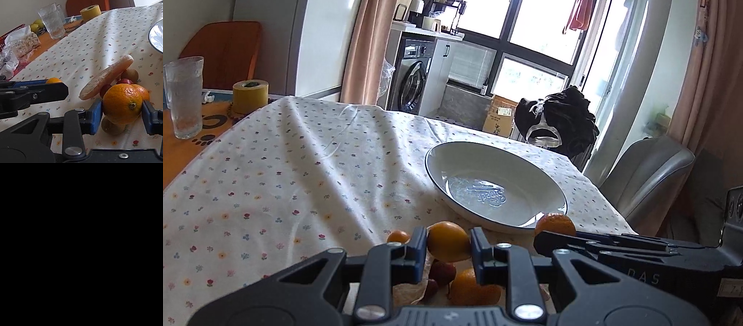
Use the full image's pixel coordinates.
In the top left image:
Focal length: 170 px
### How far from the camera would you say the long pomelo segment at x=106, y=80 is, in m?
The depth is 0.231 m.

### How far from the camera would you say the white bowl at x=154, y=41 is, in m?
The depth is 0.255 m.

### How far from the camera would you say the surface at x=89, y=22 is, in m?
The depth is 0.570 m.

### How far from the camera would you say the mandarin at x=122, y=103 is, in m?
The depth is 0.123 m.

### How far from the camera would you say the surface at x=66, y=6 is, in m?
The depth is 1.367 m.

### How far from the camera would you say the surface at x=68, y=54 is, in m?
The depth is 0.432 m.

